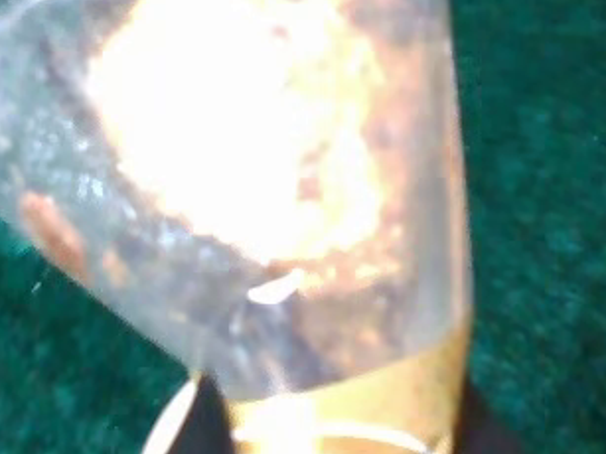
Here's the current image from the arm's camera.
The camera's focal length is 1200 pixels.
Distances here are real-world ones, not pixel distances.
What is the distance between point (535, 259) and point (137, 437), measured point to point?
4.5 in

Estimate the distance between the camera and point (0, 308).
12.7 in

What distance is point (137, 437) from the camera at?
12.8 in

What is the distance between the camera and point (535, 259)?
12.1 in

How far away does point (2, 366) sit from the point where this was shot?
12.8 in

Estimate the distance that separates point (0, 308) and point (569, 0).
6.6 in

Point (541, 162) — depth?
11.9 in

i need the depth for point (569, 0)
11.6 in

